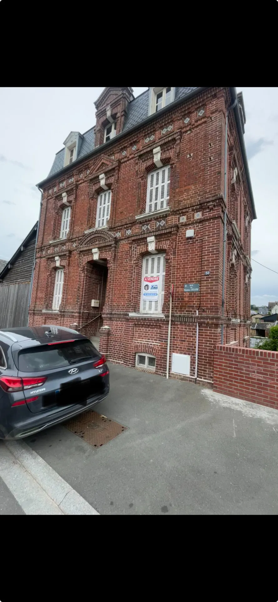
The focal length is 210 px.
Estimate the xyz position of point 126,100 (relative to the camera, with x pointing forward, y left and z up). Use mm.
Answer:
(9133, 525, 8615)

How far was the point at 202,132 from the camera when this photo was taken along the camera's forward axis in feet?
20.6

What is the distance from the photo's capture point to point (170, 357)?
19.9 feet

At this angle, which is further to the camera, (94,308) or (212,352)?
(94,308)

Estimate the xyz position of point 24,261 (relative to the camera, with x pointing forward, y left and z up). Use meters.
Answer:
(13.59, 7.35, 2.51)

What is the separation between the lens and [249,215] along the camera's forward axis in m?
13.2

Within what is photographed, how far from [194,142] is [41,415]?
7.86 m

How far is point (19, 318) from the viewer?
1228cm

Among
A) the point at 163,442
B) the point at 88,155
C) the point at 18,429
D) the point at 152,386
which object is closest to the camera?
the point at 18,429

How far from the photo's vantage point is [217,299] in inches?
216

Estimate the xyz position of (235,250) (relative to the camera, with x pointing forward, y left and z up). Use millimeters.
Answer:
(7996, -3621, 1905)

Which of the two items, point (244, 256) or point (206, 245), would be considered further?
point (244, 256)

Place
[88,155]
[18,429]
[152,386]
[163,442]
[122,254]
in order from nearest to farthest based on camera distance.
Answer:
[18,429]
[163,442]
[152,386]
[122,254]
[88,155]

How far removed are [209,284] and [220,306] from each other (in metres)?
0.62

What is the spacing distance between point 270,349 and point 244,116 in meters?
10.7

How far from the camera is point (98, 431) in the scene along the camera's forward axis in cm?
332

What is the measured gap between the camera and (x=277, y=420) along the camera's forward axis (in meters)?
3.77

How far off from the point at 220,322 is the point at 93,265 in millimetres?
6017

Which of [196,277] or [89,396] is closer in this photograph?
[89,396]

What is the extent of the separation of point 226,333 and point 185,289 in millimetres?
1855

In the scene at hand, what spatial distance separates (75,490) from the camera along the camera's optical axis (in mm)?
2225

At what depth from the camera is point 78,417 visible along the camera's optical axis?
3713 millimetres

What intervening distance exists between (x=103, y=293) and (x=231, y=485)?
8.35m
